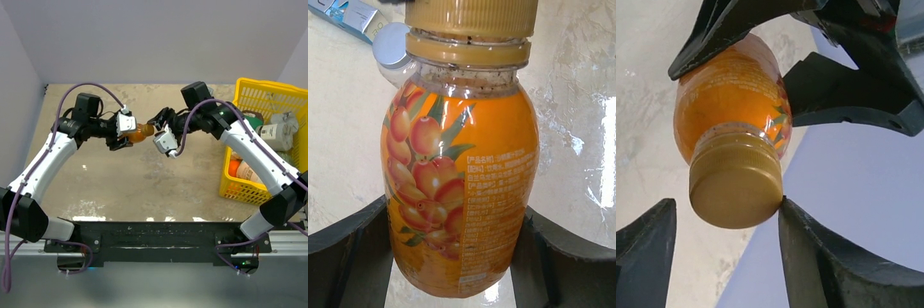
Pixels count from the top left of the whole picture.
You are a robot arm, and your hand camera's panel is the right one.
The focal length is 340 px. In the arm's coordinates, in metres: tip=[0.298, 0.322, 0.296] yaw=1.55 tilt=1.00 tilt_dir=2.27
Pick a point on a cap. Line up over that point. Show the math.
Cap: at (735, 188)
Going straight down, the gripper lands at: (725, 205)
Gap right in the image ≈ -0.008 m, ignoring height (the point only appears right of the landing spot because of the viewpoint)
Gap up in the image ≈ 0.013 m
Image right, in the arm's axes = (cos(yaw), sin(yaw)) = (cos(1.55), sin(1.55)) = (0.021, 1.000)
Image up, in the arm's axes = (-sin(yaw), cos(yaw)) = (-1.000, 0.021)
Move = gap right · image right + gap up · image up = -0.008 · (0.021, 1.000) + 0.013 · (-1.000, 0.021) = (-0.013, -0.008) m
Target = tip + move = (0.298, 0.322) + (-0.013, -0.008) = (0.285, 0.314) m
Length of the move = √((-0.013)² + (-0.008)²) = 0.015 m
Lined up already (within 0.02 m)? 0.015 < 0.02, so yes
